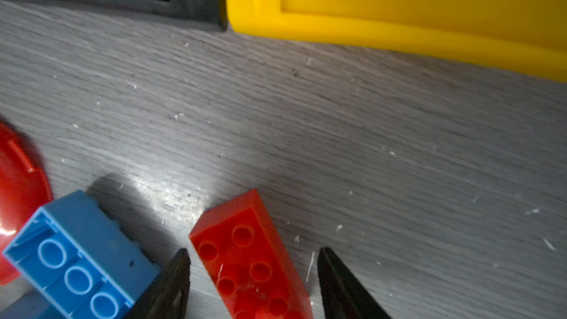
- For the blue lego at (71, 251), the stationary target, which direction must the yellow bin at (472, 5) be moved horizontally in the image?
- Left
- Quick question: up or down in the image to get the gripper away from the yellow bin at (472, 5)?
- Down
- What depth direction, closer to the camera or farther from it, takes the yellow bin at (472, 5) to the blue lego at (71, 251)?
- Farther
